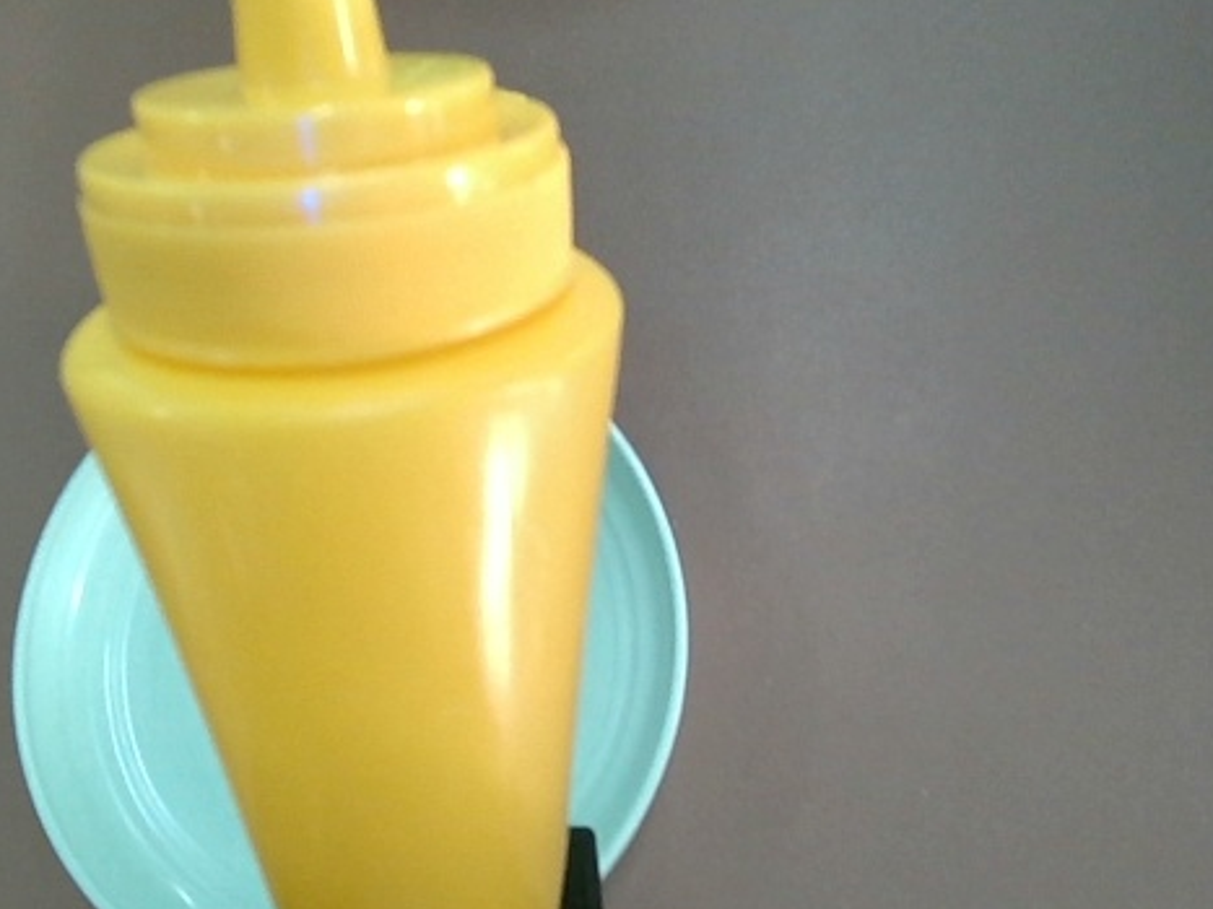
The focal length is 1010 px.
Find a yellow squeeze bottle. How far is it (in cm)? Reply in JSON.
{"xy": [341, 367], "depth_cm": 6.4}
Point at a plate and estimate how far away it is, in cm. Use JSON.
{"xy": [128, 788], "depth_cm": 29.6}
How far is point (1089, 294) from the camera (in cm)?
29.8
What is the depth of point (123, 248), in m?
0.062
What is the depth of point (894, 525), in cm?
29.2
